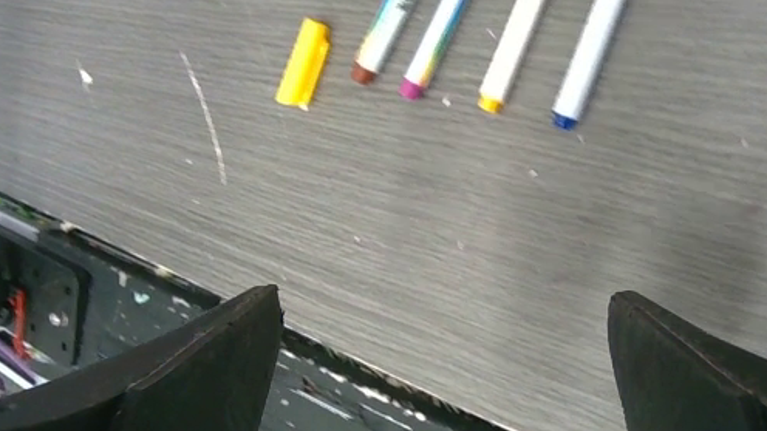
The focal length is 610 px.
- If the yellow pen cap at pixel (306, 61) were moved to the other side of the blue pen at pixel (594, 37), which way would it travel in the picture, right or left?
A) left
B) right
- B
- If a reach ended at the blue pen at pixel (594, 37) instead of the yellow pen cap at pixel (306, 61), which way must the arm go to fix it, right or left?
A) right
B) left
- B
